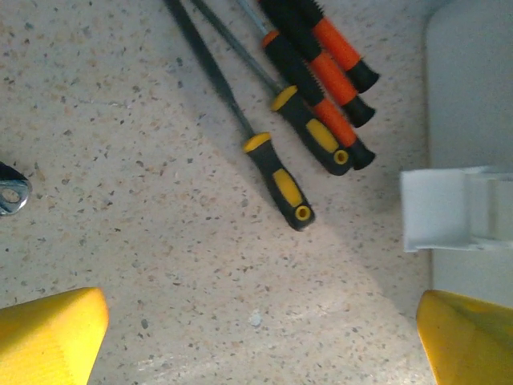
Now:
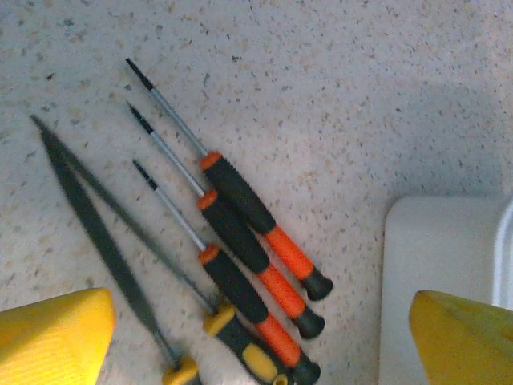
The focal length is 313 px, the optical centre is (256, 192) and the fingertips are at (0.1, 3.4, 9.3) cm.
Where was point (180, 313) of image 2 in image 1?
[251, 97]
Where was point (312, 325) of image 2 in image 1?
[363, 109]
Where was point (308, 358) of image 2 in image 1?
[363, 144]
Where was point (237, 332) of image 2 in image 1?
[299, 108]
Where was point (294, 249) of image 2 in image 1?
[342, 42]
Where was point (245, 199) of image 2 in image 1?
out of view
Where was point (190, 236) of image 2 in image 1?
[255, 25]
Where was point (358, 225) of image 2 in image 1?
[400, 36]
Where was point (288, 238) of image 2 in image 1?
[335, 31]
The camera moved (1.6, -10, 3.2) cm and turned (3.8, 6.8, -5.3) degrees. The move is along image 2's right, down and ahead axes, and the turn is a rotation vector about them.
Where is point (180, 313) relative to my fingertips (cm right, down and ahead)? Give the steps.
Match in image 1: (251, 97)
Lens distortion: small
Corrected for the turn = (251, 97) rotated by (-3.8, -6.8, 5.3) degrees = (222, 117)
Disparity in y = 117 − 313 = -196 px
Pixels from centre = 117 − 192 = -75 px
Depth = (focal length × move down − pixels from centre × move ahead) / disparity = (313 × (-10) − (-75) × 3.2) / (-196) = (-3130 − (-240)) / (-196) = -2890 / (-196) = 14.7 cm
Right of the camera = (x − centre x) × depth / focal length = (180 − 256) × 14.7 / 313 = -3.6 cm
Down from the camera = (y − centre y) × depth / focal length = (313 − 192) × 14.7 / 313 = 5.7 cm
Offset = (right, down, depth) − fingertips = (-3.6, 5.7, 14.7) − (0.1, 3.4, 9.3) = (-3.7, 2.3, 5.4) cm
Between the fingers? no
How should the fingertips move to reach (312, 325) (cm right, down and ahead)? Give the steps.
Match in image 1: (363, 109)
Lens distortion: small
Corrected for the turn = (363, 109) rotated by (-3.8, -6.8, 5.3) degrees = (328, 141)
Disparity in y = 141 − 325 = -184 px
Pixels from centre = 141 − 192 = -51 px
Depth = (focal length × move down − pixels from centre × move ahead) / disparity = (313 × (-10) − (-51) × 3.2) / (-184) = (-3130 − (-163.2)) / (-184) = -2966.8 / (-184) = 16.1 cm
Right of the camera = (x − centre x) × depth / focal length = (312 − 256) × 16.1 / 313 = 2.9 cm
Down from the camera = (y − centre y) × depth / focal length = (325 − 192) × 16.1 / 313 = 6.8 cm
Offset = (right, down, depth) − fingertips = (2.9, 6.8, 16.1) − (0.1, 3.4, 9.3) = (2.8, 3.4, 6.8) cm
Between the fingers? no
